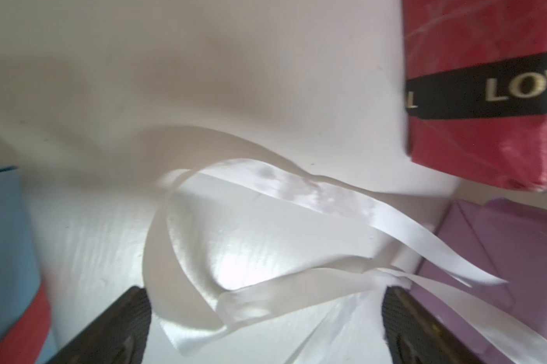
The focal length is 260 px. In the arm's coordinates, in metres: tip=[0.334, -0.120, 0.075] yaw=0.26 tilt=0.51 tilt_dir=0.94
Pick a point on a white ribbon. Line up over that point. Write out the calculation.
White ribbon: at (279, 194)
Spot straight below the gripper: (225, 230)
Offset right in the image ≈ 0.033 m
Offset up in the image ≈ 0.016 m
Image right, in the arm's axes = (cos(yaw), sin(yaw)) = (cos(0.26), sin(0.26)) = (0.966, 0.257)
Image up, in the arm's axes = (-sin(yaw), cos(yaw)) = (-0.257, 0.966)
Move = offset right × image right + offset up × image up = 0.033 × (0.966, 0.257) + 0.016 × (-0.257, 0.966) = (0.028, 0.024) m
Goal = tip + move = (0.334, -0.120) + (0.028, 0.024) = (0.362, -0.096) m
Distance to move = √(0.028² + 0.024²) = 0.037 m
Lined up before moving (within 0.02 m)? 0.037 ≥ 0.02, so no
